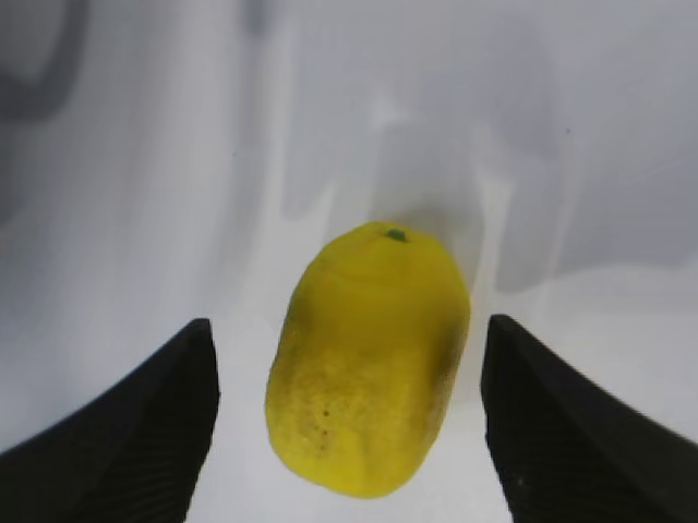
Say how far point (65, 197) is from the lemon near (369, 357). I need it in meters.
0.135
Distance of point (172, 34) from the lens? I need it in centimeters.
16.4
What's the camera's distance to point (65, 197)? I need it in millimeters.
189
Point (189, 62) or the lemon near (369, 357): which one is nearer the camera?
lemon near (369, 357)
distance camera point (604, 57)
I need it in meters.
0.126
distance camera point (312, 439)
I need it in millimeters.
122
